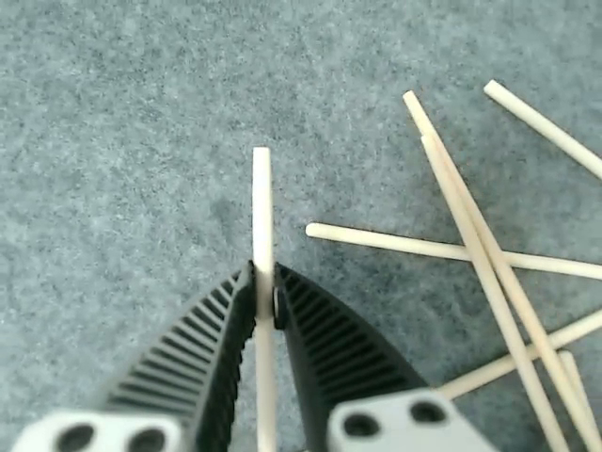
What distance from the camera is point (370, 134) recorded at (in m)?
0.167

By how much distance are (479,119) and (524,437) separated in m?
0.121

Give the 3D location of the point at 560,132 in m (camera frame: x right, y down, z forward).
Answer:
(0.103, -0.038, 0.169)

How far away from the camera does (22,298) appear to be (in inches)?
6.20

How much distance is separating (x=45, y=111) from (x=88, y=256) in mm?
59

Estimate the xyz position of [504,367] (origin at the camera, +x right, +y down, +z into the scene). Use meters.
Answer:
(0.075, 0.051, 0.157)

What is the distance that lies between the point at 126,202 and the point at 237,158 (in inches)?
1.78

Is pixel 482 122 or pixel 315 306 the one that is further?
pixel 482 122

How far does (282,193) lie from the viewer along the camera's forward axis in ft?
0.537

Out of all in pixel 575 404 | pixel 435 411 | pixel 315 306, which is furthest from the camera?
pixel 575 404

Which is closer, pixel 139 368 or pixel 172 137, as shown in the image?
pixel 139 368

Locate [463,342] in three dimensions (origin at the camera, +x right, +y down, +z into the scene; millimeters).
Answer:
(61, 42, 160)

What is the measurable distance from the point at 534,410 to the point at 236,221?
130mm

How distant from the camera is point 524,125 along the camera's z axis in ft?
0.557

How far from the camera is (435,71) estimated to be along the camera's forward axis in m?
0.170

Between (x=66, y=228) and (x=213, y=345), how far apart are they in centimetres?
9.8

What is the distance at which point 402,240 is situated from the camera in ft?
0.528

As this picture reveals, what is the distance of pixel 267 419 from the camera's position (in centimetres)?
13.6

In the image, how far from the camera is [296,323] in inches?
4.10

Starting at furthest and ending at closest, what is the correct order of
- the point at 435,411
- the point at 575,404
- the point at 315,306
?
the point at 575,404 → the point at 315,306 → the point at 435,411

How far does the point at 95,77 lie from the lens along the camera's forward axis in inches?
6.56

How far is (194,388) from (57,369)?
0.333ft

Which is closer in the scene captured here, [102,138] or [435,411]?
[435,411]
